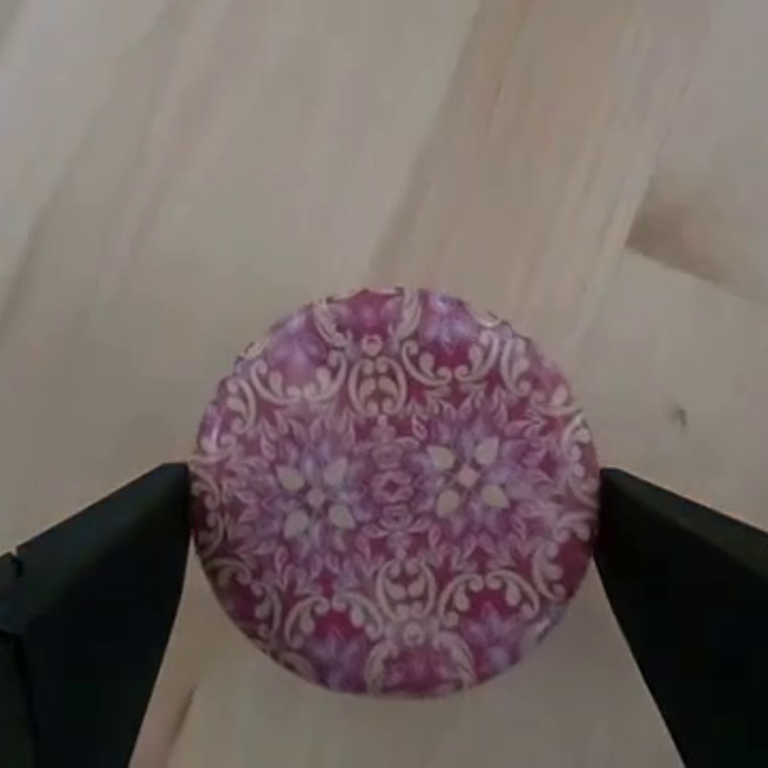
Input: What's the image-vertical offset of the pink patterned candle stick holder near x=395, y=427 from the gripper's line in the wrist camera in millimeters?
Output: up by 15 millimeters
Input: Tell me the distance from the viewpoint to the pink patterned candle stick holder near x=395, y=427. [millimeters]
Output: 98 millimeters
